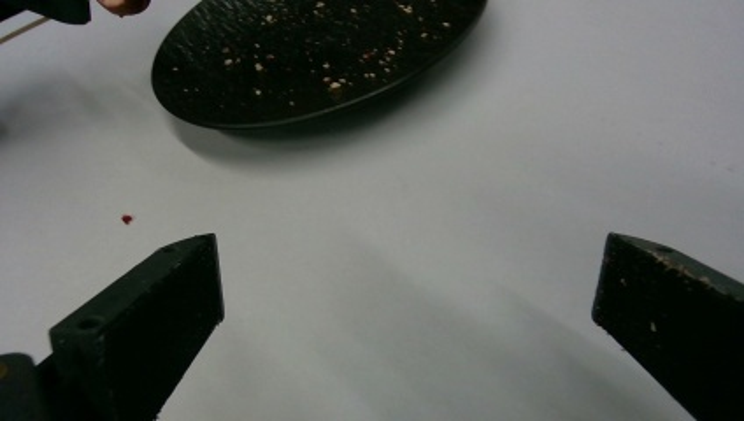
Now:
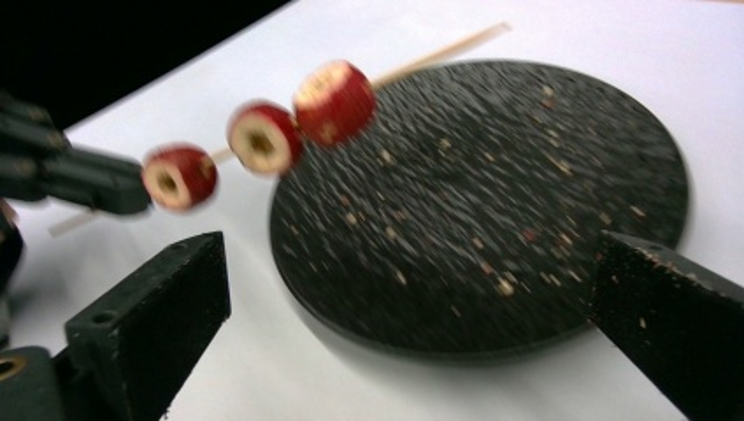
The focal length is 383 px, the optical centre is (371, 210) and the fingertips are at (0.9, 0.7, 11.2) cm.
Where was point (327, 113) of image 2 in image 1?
out of view
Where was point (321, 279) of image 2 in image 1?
[191, 96]
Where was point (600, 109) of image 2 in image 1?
out of view
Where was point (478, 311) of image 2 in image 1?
[309, 100]
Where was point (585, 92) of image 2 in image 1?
out of view
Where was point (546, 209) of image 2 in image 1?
[387, 31]
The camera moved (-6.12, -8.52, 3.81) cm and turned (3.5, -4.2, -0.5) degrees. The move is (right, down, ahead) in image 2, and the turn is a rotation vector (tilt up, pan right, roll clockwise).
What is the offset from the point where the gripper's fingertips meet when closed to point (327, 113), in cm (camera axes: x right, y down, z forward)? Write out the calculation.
In image 1: out of view, so can't triangulate
Estimated depth ≈ 14.6 cm
Right of the camera = (x - centre x) × depth / focal length = (327 - 371) × 14.6 / 383 = -1.7 cm
Down from the camera = (y - centre y) × depth / focal length = (113 - 210) × 14.6 / 383 = -3.7 cm
From the fingertips = (right, down, depth) - fingertips = (-1.7, -3.7, 14.6) - (0.9, 0.7, 11.2) = (-2.6, -4.4, 3.4) cm
Between the fingers? no
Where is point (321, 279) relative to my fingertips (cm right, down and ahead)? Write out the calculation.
In image 1: (191, 96)
Lens distortion: small
Corrected for the turn = (191, 96) rotated by (-3.5, 4.2, 0.5) degrees = (228, 123)
Disparity in y = 123 - 279 = -156 px
Pixels from centre = 123 - 210 = -87 px
Depth = (focal length × move down - pixels from centre × move ahead) / disparity = (383 × (-8.52) - (-87) × 3.81) / (-156) = (-3263.16 - (-331.47)) / (-156) = -2931.69 / (-156) = 18.8 cm
Right of the camera = (x - centre x) × depth / focal length = (321 - 371) × 18.8 / 383 = -2.5 cm
Down from the camera = (y - centre y) × depth / focal length = (279 - 210) × 18.8 / 383 = 3.4 cm
From the fingertips = (right, down, depth) - fingertips = (-2.5, 3.4, 18.8) - (0.9, 0.7, 11.2) = (-3.4, 2.7, 7.6) cm
Between the fingers? no
